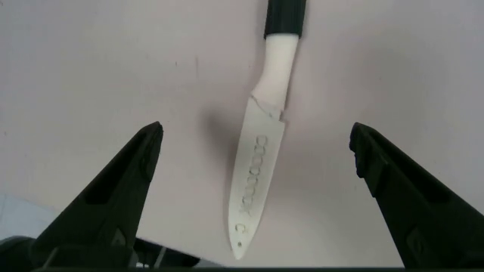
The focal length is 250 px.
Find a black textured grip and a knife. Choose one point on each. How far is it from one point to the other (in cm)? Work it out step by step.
Black textured grip: at (284, 20), depth ≈ 15.2 cm
Knife: at (262, 127), depth ≈ 16.6 cm
Gap in the image plane ≈ 6.7 cm
Depth gap = 16.6 − 15.2 = 1.4 cm
Distance = √(gap in the image plane² + depth gap²) = √(6.7² + 1.4²) = 6.8 cm
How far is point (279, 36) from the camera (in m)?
0.15
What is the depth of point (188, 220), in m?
0.18
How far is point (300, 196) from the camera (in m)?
0.18
